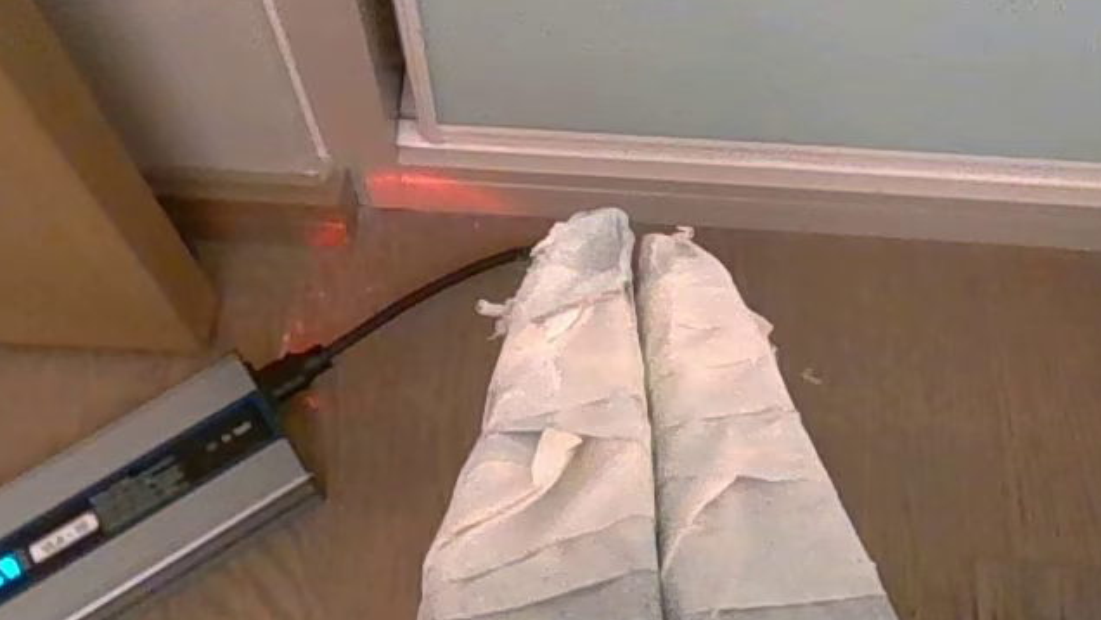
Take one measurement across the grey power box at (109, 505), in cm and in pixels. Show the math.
Actual size ≈ 10.3 cm
Edge pixels: (75, 446), (159, 591)
Size in pixels = √((159 − 75)² + (591 − 446)²) = 168 px
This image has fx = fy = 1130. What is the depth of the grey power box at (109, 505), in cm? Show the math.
Distance from the camera = focal length × actual size / size in pixels = 1130 × 10.3 / 168 = 69.3 cm
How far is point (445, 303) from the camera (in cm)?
77.4
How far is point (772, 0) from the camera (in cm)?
60.6
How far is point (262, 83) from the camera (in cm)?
66.2
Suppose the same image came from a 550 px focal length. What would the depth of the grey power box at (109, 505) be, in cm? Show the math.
Distance from the camera = focal length × actual size / size in pixels = 550 × 10.3 / 168 = 33.7 cm
